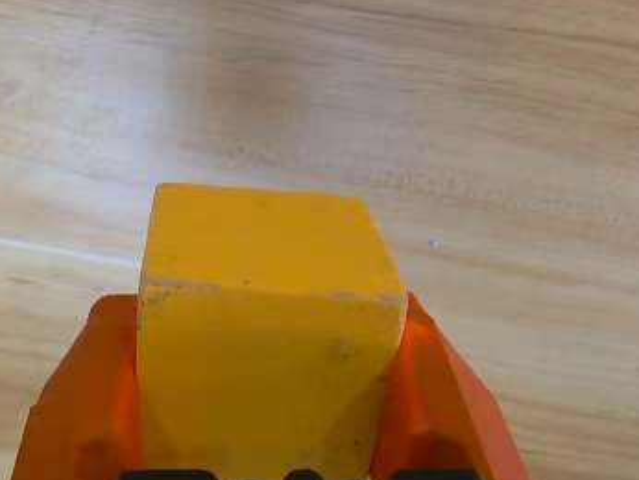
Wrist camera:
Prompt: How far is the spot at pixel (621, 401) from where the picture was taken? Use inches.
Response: About 11.7 inches

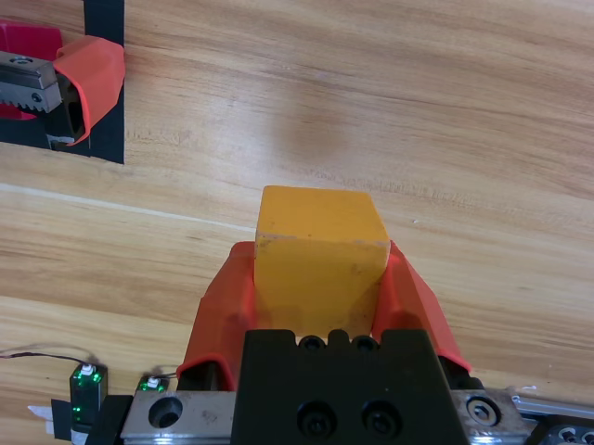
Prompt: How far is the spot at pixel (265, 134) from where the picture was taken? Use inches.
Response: About 8.4 inches

